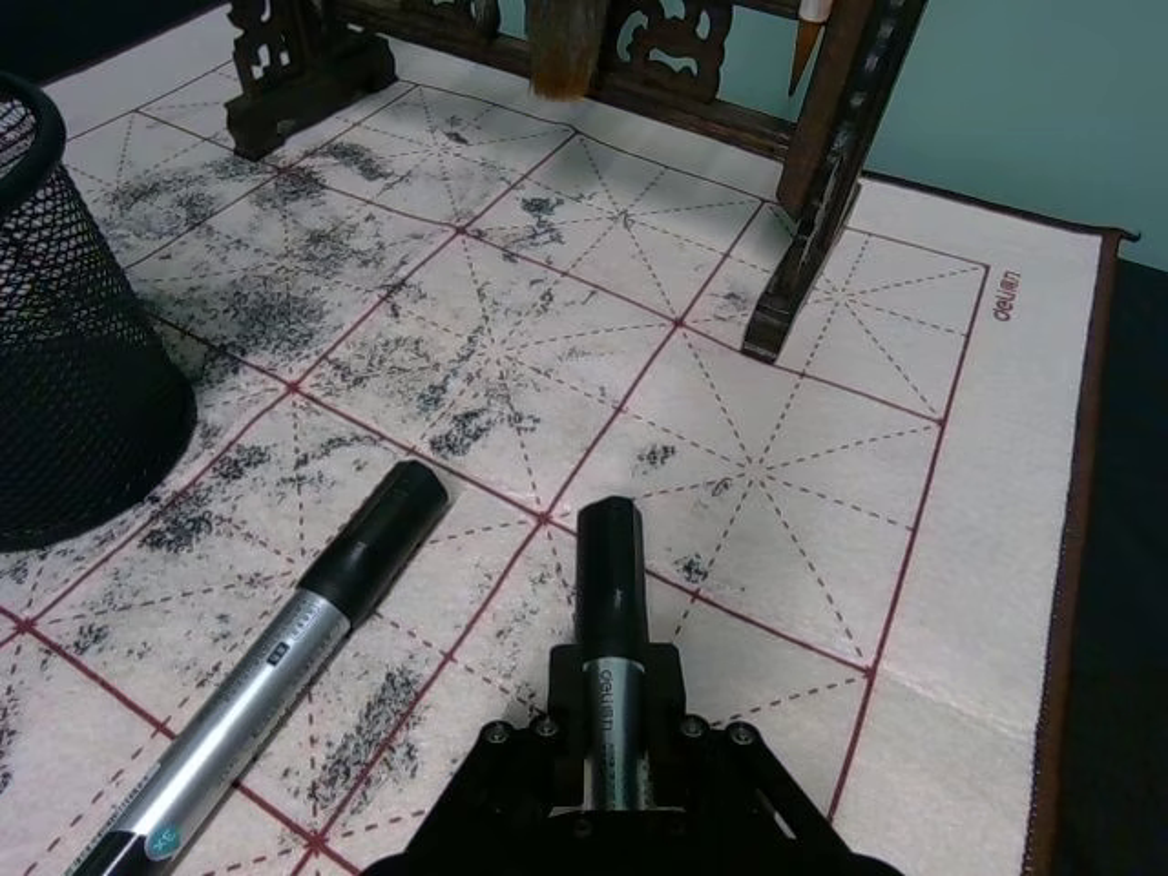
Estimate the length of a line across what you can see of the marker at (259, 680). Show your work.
Actual size: about 1.6 cm
Endpoints: (239, 664), (291, 705)
Apparent size = sqrt((291 - 239)^2 + (705 - 664)^2) = 66 px
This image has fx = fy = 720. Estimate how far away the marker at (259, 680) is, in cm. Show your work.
Depth = focal length * actual size / apparent size = 720 * 1.6 / 66 = 17.5 cm
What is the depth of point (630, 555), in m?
0.171
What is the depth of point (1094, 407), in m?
0.245
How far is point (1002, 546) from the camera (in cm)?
21.1
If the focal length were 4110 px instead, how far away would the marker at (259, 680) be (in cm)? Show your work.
Depth = focal length * actual size / apparent size = 4110 * 1.6 / 66 = 99.6 cm
